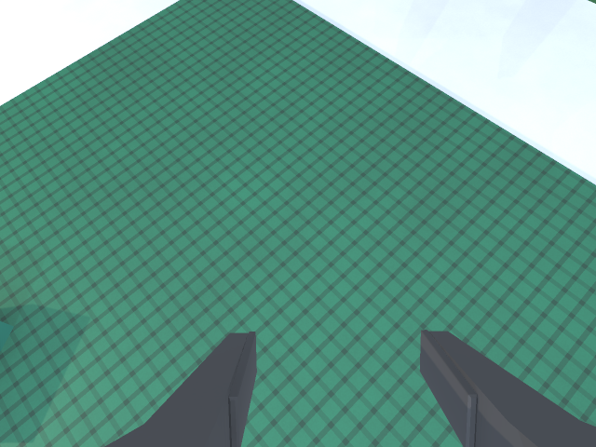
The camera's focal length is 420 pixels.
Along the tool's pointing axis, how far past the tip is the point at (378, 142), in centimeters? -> 14.2 centimeters ahead.
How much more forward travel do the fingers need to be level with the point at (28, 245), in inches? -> The point at (28, 245) is 4.5 inches ahead.
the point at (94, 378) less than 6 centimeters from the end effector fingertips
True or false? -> False
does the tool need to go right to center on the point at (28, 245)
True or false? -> False
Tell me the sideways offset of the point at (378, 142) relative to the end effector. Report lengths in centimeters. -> 3.6 centimeters to the right, approximately.
